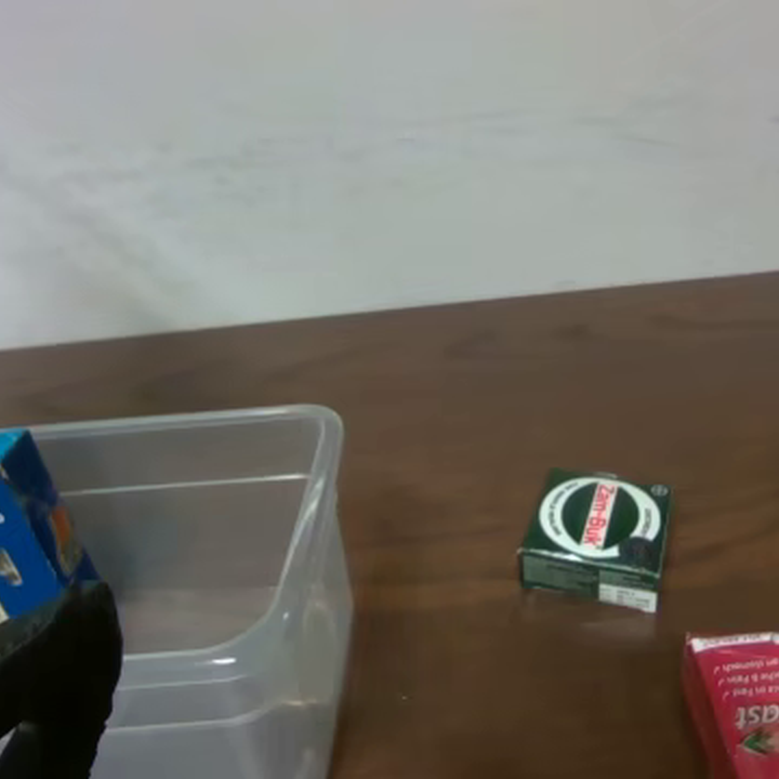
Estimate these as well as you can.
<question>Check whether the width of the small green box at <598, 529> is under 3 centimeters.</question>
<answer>No</answer>
